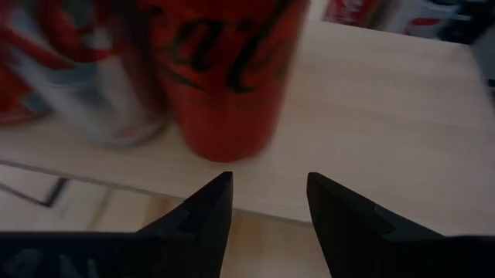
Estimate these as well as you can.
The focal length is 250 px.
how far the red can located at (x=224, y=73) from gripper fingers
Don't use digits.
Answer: Five centimetres
